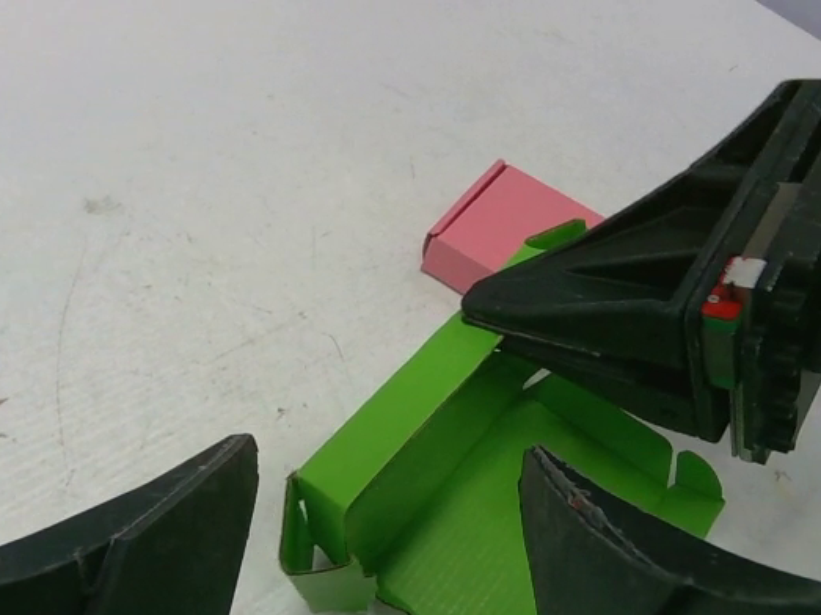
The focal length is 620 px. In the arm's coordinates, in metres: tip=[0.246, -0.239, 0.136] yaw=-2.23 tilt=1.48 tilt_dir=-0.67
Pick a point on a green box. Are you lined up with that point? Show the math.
Green box: pixel (407, 498)
Going straight down, the gripper lands at: (364, 550)
Offset right in the picture ~ 0.017 m
Offset up in the picture ~ 0.030 m
Picture right, in the arm's axes = (cos(yaw), sin(yaw)) = (cos(-2.23), sin(-2.23)) = (-0.612, -0.790)
Picture up, in the arm's axes = (-sin(yaw), cos(yaw)) = (0.790, -0.612)
Move = offset right * picture right + offset up * picture up = 0.017 * (-0.612, -0.790) + 0.030 * (0.790, -0.612) = (0.013, -0.032) m
Goal = tip + move = (0.246, -0.239) + (0.013, -0.032) = (0.259, -0.271) m
Distance to move = sqrt(0.013**2 + (-0.032)**2) = 0.035 m
Lined up (within 0.02 m)? 0.035 >= 0.02, so no
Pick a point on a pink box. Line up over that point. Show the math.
Pink box: pixel (506, 207)
Going straight down, the gripper lands at: (364, 550)
Offset right in the picture ~ 0.070 m
Offset up in the picture ~ 0.206 m
Picture right, in the arm's axes = (cos(yaw), sin(yaw)) = (cos(-2.23), sin(-2.23)) = (-0.612, -0.790)
Picture up, in the arm's axes = (-sin(yaw), cos(yaw)) = (0.790, -0.612)
Move = offset right * picture right + offset up * picture up = 0.070 * (-0.612, -0.790) + 0.206 * (0.790, -0.612) = (0.120, -0.181) m
Goal = tip + move = (0.246, -0.239) + (0.120, -0.181) = (0.366, -0.420) m
Distance to move = sqrt(0.120**2 + (-0.181)**2) = 0.217 m
Lined up already (within 0.02 m)? 0.217 >= 0.02, so no
